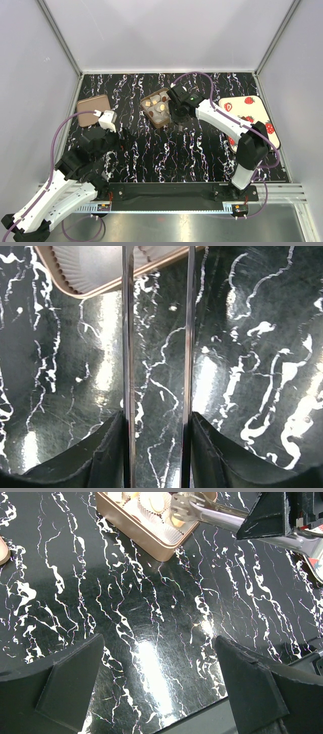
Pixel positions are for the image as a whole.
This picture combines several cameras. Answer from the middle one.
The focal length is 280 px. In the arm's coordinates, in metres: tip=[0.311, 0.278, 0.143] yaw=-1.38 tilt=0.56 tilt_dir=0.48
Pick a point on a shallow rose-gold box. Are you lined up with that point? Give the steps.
Shallow rose-gold box: pixel (106, 287)
Going straight down, the gripper lands at: (182, 357)
Gap right in the picture: about -0.049 m
Gap up in the picture: about 0.066 m
Picture right, in the arm's axes = (cos(yaw), sin(yaw)) = (cos(-1.38), sin(-1.38)) = (0.190, -0.982)
Picture up, in the arm's axes = (-sin(yaw), cos(yaw)) = (0.982, 0.190)
Move = gap right * picture right + gap up * picture up = -0.049 * (0.190, -0.982) + 0.066 * (0.982, 0.190) = (0.056, 0.061) m
Target = tip + move = (0.311, 0.278) + (0.056, 0.061) = (0.367, 0.339) m
Length of the move = sqrt(0.056^2 + 0.061^2) = 0.083 m
Lined up (within 0.02 m)? 0.083 >= 0.02, so no
